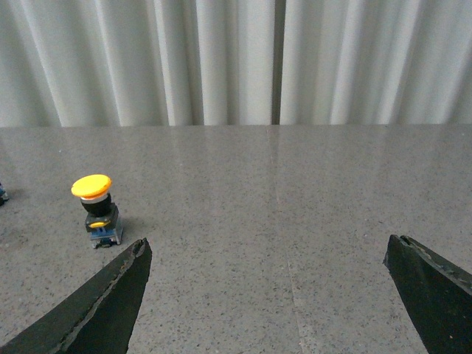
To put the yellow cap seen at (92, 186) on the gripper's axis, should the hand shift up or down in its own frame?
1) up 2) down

2) down

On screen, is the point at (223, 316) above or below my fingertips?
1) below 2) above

1) below

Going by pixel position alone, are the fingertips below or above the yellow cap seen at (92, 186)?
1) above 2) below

2) below

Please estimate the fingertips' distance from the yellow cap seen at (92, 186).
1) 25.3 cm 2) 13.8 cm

1) 25.3 cm

